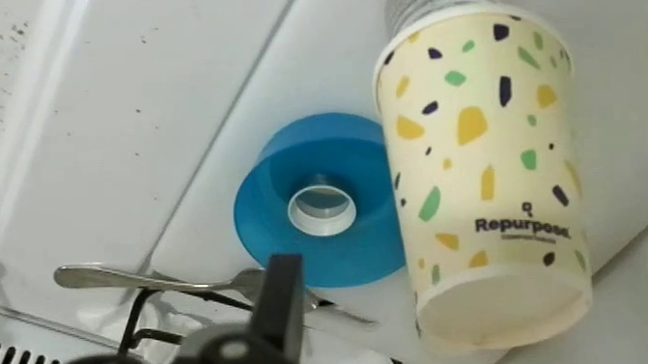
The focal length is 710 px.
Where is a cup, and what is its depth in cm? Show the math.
Location: (473, 67)
Opposite edges: (459, 5), (522, 344)
Apparent size = sqrt((522 - 459)**2 + (344 - 5)**2) = 345 px
True size ~ 13.3 cm
Depth = focal length * true size / apparent size = 710 * 13.3 / 345 = 27.4 cm
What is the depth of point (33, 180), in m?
0.47
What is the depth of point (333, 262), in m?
0.48
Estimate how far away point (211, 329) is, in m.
0.57
